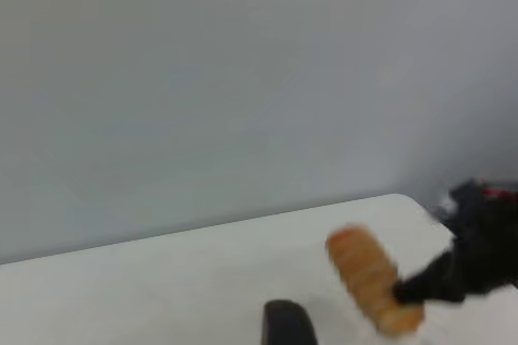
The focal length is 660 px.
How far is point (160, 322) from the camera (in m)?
0.831
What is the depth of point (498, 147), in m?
1.201
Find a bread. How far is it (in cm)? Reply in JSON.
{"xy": [369, 274], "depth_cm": 67.4}
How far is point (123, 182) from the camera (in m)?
0.881
